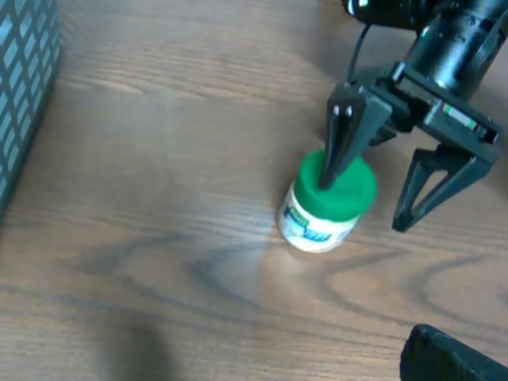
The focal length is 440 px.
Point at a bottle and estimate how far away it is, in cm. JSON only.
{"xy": [321, 213], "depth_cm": 35.2}
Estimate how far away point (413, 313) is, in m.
0.405
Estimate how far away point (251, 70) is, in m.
0.548
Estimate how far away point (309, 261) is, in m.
0.422
